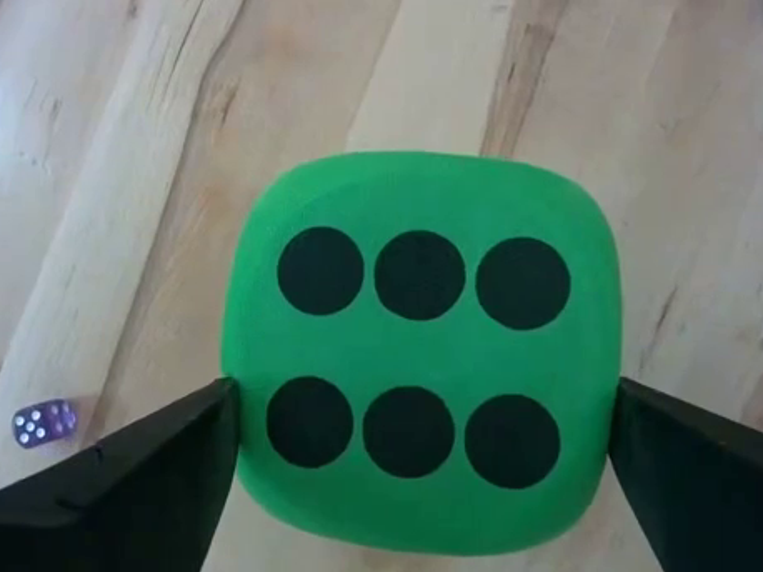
**Question:** If the gripper moved right, as seen from its wrist camera, would that carry it toward the pink die at x=44, y=422?
**Answer:** no

**Question:** In a left-right flipped copy of this image, is the pink die at x=44, y=422 to the right or left of the gripper?
**Answer:** right

